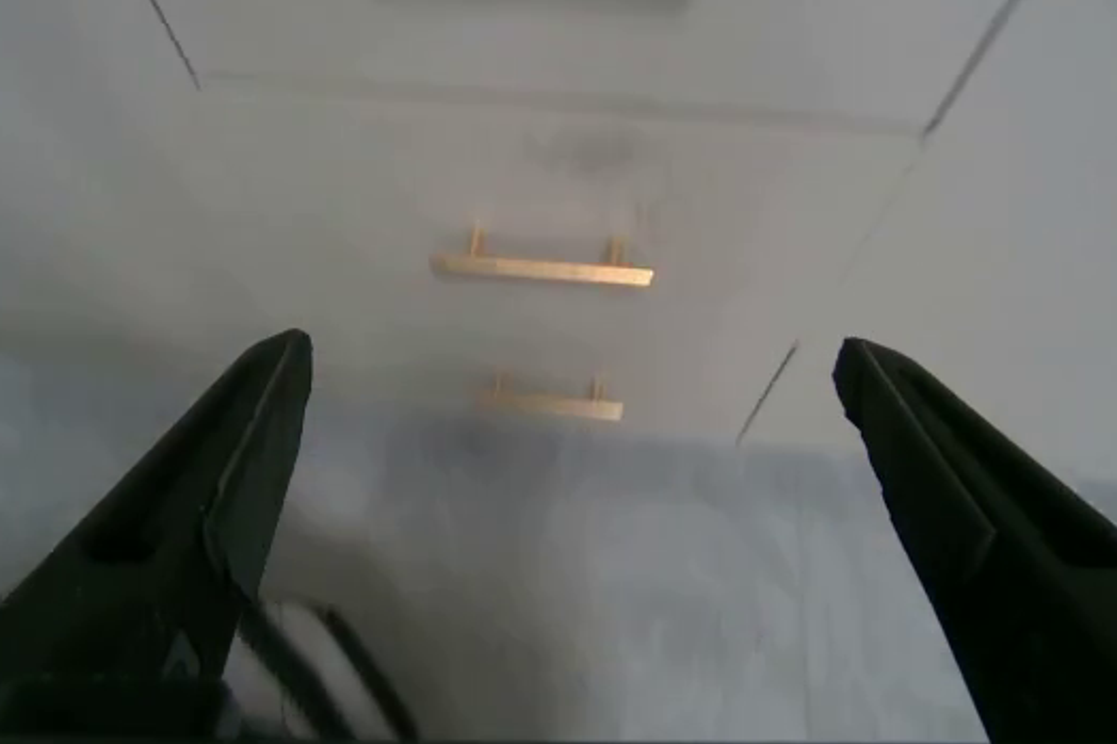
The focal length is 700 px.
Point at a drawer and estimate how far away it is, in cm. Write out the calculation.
Location: (845, 54)
Opposite edges: (188, 59), (966, 59)
Span in the image = 966 - 188 = 778 px
Actual span: about 38.1 cm
Distance from the camera = focal length * actual span / span in the image = 700 * 38.1 / 778 = 34.3 cm
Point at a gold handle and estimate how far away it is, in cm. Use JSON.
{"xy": [476, 265], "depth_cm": 49.4}
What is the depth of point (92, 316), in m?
0.688
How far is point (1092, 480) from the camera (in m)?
0.754
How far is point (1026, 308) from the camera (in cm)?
49.7
